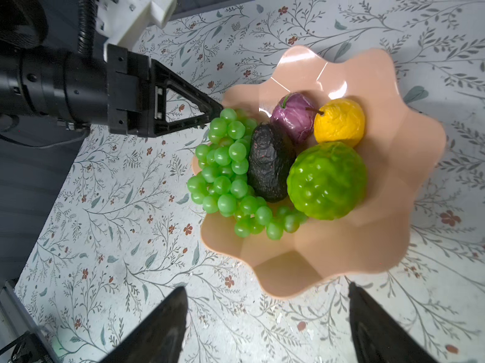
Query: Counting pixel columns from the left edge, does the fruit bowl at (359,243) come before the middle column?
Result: no
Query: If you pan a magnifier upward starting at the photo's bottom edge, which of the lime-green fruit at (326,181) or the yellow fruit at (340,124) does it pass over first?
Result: the lime-green fruit
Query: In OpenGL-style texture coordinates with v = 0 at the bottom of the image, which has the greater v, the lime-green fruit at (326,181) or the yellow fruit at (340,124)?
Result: the yellow fruit
